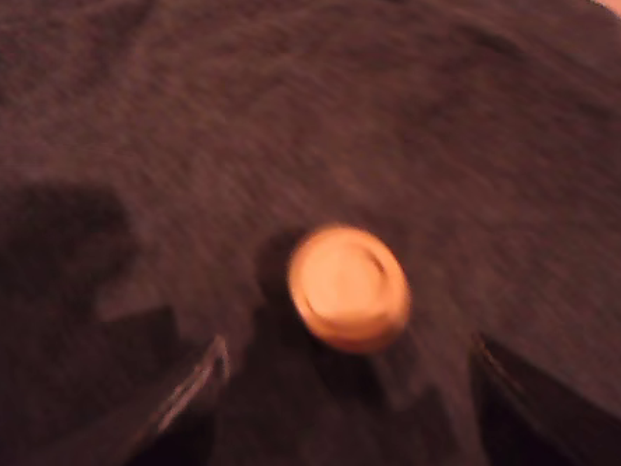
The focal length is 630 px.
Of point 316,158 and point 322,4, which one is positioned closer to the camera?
point 316,158

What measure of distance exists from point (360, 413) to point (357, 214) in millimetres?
66

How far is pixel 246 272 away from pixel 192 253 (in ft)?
0.059

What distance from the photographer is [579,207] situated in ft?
0.743

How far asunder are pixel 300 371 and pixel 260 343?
14mm

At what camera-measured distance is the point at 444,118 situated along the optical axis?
24.0 cm

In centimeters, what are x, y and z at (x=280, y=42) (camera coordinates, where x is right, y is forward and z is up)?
(-1.2, 25.2, 7.7)

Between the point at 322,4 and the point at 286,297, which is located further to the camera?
the point at 322,4

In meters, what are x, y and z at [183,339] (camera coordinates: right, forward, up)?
(-0.037, 0.184, -0.031)

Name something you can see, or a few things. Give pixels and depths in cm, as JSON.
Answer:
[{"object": "small orange tapered plastic capsule", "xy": [348, 284], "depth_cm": 16.7}]

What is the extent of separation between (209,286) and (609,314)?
0.129 meters

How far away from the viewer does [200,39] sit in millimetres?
248

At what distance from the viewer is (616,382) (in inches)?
7.63

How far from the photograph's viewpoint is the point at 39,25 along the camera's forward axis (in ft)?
0.788

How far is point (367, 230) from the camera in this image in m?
0.210

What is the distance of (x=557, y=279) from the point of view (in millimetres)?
210

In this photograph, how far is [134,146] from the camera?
0.215m

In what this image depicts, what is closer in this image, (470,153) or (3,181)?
(3,181)
